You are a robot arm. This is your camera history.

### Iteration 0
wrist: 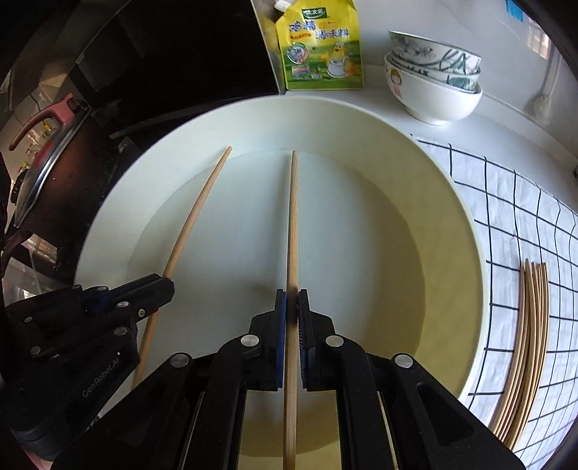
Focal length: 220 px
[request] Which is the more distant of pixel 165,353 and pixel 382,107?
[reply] Pixel 382,107.
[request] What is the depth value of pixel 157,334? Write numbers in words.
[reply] One hundred forty-six millimetres.
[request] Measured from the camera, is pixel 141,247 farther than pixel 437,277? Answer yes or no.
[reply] Yes.

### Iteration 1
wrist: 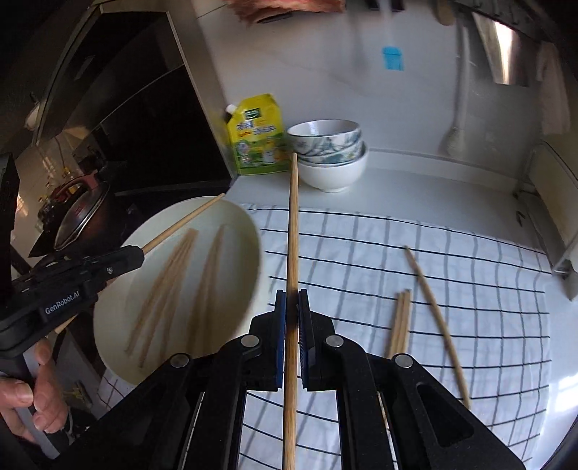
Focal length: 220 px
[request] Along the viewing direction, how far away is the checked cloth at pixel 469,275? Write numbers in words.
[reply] Two hundred thirty-two millimetres.
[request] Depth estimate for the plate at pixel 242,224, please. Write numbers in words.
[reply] Three hundred five millimetres.
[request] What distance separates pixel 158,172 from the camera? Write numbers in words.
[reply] Five hundred thirteen millimetres.
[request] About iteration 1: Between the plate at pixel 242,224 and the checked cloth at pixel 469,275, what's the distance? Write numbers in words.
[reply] Three hundred thirty-two millimetres.
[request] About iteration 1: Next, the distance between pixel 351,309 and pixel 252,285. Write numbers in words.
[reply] One hundred twenty-four millimetres.
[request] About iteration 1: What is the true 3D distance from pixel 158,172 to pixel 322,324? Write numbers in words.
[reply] Six hundred fifteen millimetres.
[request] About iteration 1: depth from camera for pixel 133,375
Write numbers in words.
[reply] One hundred eighty-nine millimetres.
